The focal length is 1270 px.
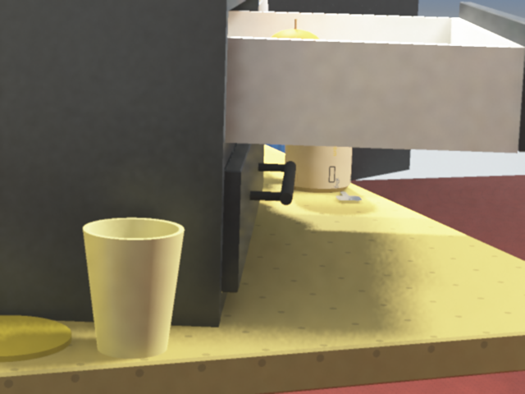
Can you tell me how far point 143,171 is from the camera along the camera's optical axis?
87.8cm

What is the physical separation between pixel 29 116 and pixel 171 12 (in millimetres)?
122

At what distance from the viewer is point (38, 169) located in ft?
2.890

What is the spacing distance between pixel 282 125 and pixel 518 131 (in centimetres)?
16.5

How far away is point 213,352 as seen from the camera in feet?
2.757

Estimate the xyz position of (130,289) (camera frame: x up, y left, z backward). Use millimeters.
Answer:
(-59, 84, -807)

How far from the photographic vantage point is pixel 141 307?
812 mm

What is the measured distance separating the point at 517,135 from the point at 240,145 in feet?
0.772

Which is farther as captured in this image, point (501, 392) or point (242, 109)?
point (501, 392)

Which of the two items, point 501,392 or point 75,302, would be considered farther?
point 501,392

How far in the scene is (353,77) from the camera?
0.888 m

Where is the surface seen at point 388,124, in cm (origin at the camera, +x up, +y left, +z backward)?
(5.1, -8.9, -89.3)

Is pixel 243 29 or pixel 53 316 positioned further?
pixel 243 29

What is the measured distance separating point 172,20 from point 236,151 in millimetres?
162

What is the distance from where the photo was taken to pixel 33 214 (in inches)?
34.93

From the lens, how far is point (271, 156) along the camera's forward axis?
166.5 centimetres

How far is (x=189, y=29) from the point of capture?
0.858 metres

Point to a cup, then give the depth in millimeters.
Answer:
[133, 283], 806 millimeters
